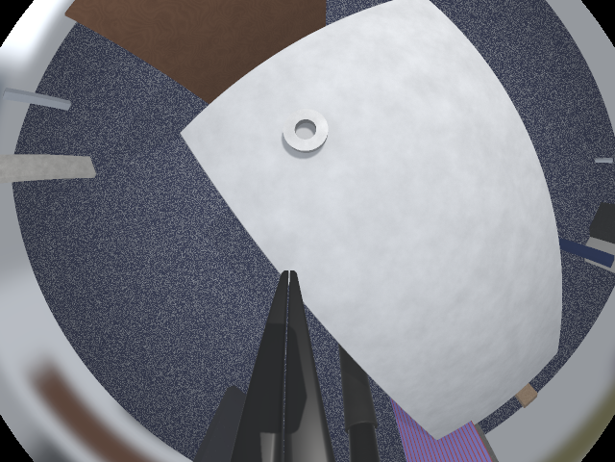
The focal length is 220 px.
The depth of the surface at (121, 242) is 1.3 metres.
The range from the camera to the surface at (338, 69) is 0.3 metres.
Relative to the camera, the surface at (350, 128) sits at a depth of 0.3 metres.
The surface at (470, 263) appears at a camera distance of 0.3 metres.
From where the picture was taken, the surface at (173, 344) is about 1.4 metres away.
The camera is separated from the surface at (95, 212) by 1.3 metres.
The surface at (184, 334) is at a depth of 1.4 metres.
